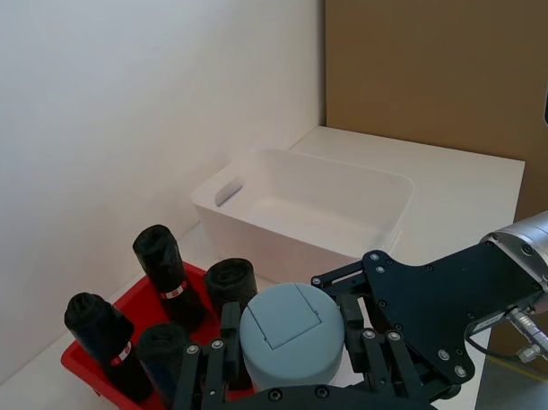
Q: What's farther from the viewpoint: the open-topped white box near x=285, y=247 or the spot at pixel x=223, y=300?
[A] the open-topped white box near x=285, y=247 [B] the spot at pixel x=223, y=300
A: A
Q: What distance is there between the open-topped white box near x=285, y=247 and the spot at pixel x=424, y=76?
[A] 57.0 cm [B] 36.0 cm
A: A
Q: Estimate how far the spot at pixel x=223, y=300 lies from the spot at pixel x=526, y=6 in the physical scene.
[A] 74.3 cm [B] 121.2 cm [C] 45.6 cm
A: A
Q: hey which is further back, the spot at pixel x=333, y=202 or the spot at pixel x=166, y=260
[A] the spot at pixel x=166, y=260 [B] the spot at pixel x=333, y=202
A: B
Q: In this picture, how far from the camera is the spot at pixel x=542, y=265?
[A] 12.5 cm [B] 20.8 cm [C] 7.6 cm [D] 4.6 cm
A: B
